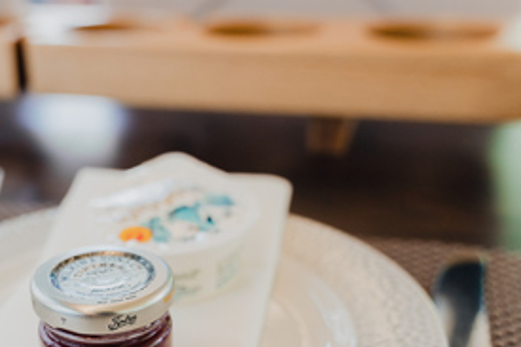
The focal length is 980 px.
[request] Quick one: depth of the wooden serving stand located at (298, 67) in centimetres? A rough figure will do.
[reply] ~55 cm
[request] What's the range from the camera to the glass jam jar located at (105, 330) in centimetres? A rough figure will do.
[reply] ~30 cm
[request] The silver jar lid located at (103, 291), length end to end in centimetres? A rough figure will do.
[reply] ~4 cm
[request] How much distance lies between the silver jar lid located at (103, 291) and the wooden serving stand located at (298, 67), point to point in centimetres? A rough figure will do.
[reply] ~29 cm
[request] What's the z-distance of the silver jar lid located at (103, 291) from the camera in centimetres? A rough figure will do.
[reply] ~31 cm
